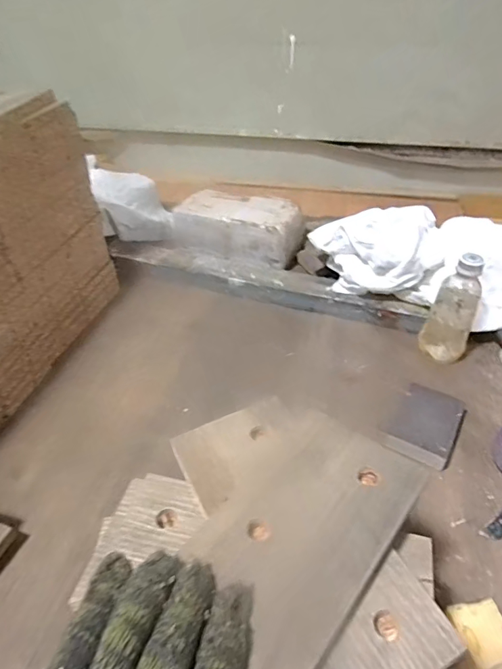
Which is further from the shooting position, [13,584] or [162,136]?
[162,136]

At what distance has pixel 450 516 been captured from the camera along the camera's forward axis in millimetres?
485

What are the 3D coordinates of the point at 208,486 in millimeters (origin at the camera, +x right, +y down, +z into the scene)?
(-30, 107, 318)

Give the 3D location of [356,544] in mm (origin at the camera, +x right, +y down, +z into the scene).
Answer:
(64, 126, 271)

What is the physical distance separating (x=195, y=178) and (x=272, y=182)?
0.199 m

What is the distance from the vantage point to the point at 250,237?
0.805 meters

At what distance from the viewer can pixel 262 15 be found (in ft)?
3.302

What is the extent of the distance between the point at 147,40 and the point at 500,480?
47.80 inches

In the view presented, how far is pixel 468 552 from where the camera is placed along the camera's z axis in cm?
45.4

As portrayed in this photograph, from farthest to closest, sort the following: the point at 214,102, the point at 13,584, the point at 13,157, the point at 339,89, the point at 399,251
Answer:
the point at 214,102 > the point at 339,89 > the point at 399,251 > the point at 13,157 > the point at 13,584

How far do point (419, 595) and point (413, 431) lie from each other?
0.980ft

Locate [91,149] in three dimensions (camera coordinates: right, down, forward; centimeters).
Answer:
(-42.0, -49.0, 118.8)

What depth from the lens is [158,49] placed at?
1121 mm

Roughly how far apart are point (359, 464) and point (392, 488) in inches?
1.04

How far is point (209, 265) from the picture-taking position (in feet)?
2.636

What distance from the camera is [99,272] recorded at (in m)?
0.753

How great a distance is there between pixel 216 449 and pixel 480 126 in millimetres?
993

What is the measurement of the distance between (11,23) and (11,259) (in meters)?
0.915

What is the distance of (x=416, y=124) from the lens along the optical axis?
1012 millimetres

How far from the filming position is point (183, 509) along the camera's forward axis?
1.054ft

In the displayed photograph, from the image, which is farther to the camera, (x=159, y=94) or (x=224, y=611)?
(x=159, y=94)

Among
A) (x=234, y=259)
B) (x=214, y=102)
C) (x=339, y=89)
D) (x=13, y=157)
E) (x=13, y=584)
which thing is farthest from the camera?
(x=214, y=102)

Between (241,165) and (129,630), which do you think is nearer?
(129,630)
